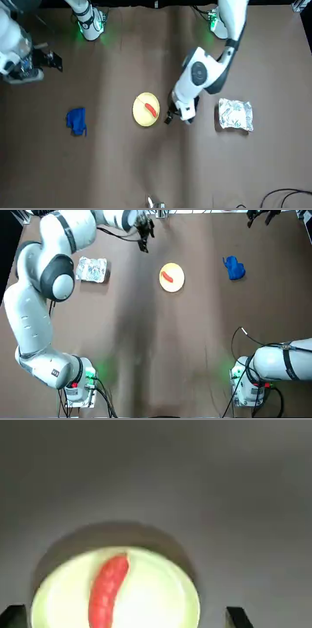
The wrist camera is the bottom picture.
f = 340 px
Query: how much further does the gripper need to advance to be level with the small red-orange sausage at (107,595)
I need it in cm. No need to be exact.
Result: 21 cm
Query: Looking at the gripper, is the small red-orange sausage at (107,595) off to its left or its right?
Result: left
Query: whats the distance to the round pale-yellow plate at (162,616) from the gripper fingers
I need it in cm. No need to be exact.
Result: 27 cm
